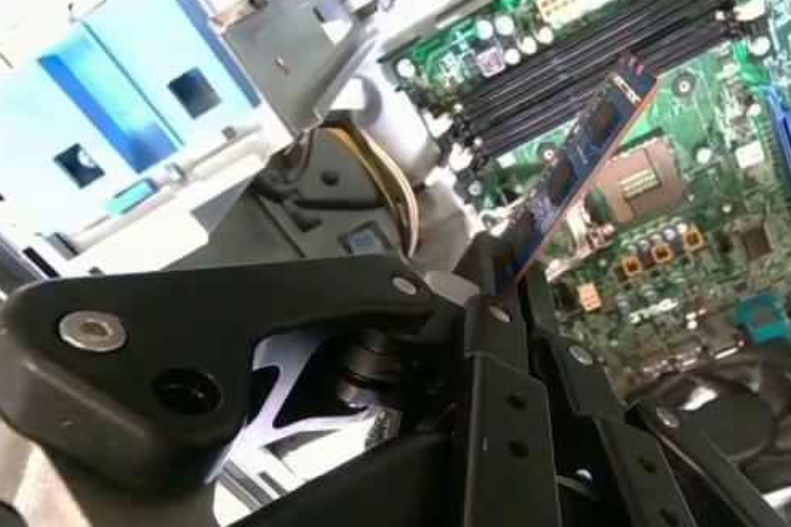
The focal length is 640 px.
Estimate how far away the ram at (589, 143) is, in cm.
13.7
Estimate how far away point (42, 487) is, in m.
0.067
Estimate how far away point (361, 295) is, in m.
0.102
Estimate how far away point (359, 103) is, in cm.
29.8
